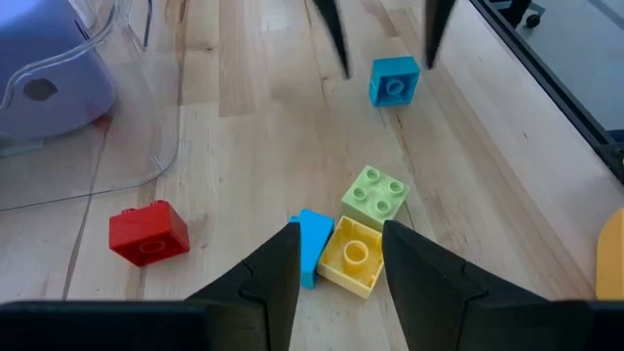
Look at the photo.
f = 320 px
If you extend the line from the single blue block at (394, 80) through the red block at (147, 232) beyond the red block at (147, 232), does it keep heading left or right horizontally?
left
To place a cup beside the single blue block at (394, 80) on the side away from the red block at (147, 232), should it go left or right of the single blue block at (394, 80) in the image?
right
